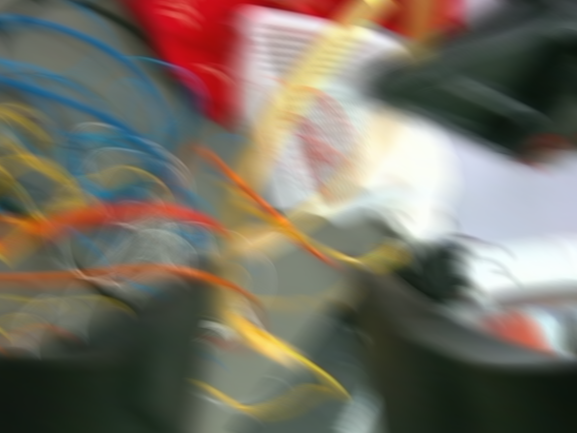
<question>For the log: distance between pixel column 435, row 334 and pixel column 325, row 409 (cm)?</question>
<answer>47.3 centimetres</answer>
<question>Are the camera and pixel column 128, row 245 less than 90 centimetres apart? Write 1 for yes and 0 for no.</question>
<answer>1</answer>
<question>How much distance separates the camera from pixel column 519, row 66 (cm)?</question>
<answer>That's 18.8 centimetres.</answer>
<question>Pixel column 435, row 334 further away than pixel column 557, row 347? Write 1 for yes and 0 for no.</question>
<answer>0</answer>
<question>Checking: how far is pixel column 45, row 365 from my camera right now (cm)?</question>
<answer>Depth: 4.7 centimetres.</answer>
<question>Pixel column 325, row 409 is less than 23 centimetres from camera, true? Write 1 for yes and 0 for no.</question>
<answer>0</answer>
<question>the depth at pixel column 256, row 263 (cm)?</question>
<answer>50.2 centimetres, roughly.</answer>
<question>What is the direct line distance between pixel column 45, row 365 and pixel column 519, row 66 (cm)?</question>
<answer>They're about 21.3 centimetres apart.</answer>
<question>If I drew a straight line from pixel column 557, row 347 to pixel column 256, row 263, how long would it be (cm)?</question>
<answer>Looks like 75.5 centimetres.</answer>
